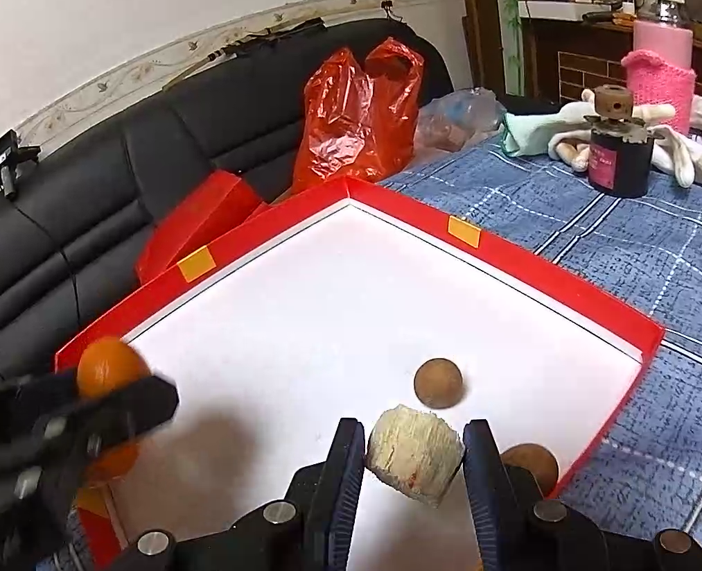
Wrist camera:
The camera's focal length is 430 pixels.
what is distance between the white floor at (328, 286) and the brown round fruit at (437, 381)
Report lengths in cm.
11.8 cm

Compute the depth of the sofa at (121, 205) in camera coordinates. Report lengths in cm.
94.2 cm

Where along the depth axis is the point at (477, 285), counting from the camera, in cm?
24.6 cm

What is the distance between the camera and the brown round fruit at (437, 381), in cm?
17.7 cm

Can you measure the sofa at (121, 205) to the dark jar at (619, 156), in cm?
102.8 cm

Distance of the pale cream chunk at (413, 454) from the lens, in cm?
10.4 cm

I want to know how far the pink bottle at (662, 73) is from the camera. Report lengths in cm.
30.9 cm

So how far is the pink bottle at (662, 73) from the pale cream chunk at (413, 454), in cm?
44.4 cm

